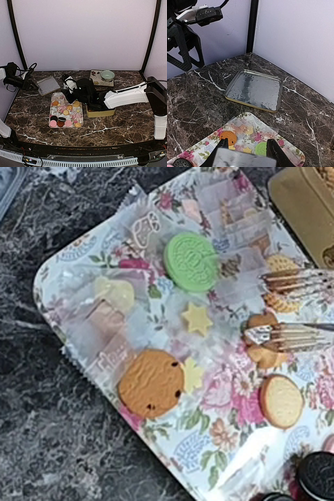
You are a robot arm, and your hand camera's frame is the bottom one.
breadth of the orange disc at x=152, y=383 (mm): 37
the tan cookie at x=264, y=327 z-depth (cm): 32
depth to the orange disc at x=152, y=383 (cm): 27
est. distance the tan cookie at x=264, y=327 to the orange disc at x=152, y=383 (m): 0.10
